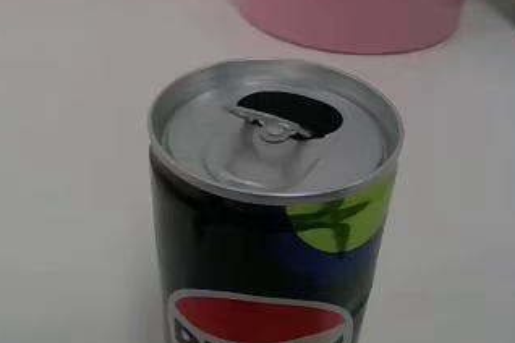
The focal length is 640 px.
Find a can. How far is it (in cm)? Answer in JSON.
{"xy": [269, 212], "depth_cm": 11.5}
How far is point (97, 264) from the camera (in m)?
0.240
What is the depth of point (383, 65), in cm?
37.3
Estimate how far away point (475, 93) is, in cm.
35.0
